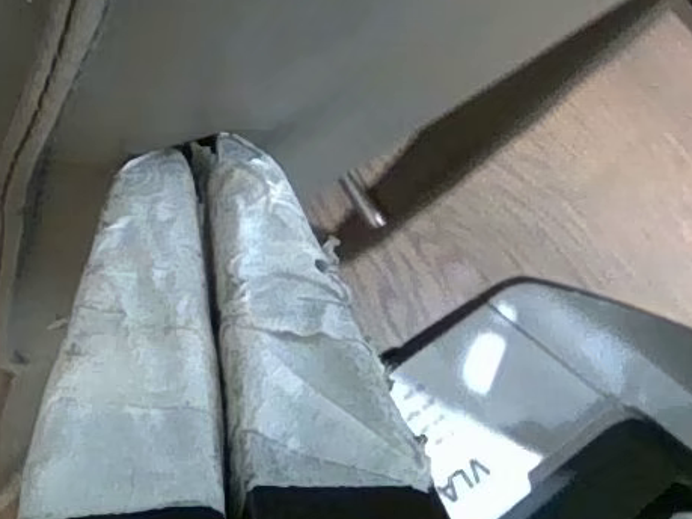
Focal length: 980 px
> I'd like the distance from the camera to point column 374, row 260.
0.868m.
> Report the depth value at point column 627, row 196.
Around 0.997m.
> distance camera point column 419, row 370
0.650m from the camera.
> Guess how far point column 433, row 405 is from the lens.
0.650m or so.
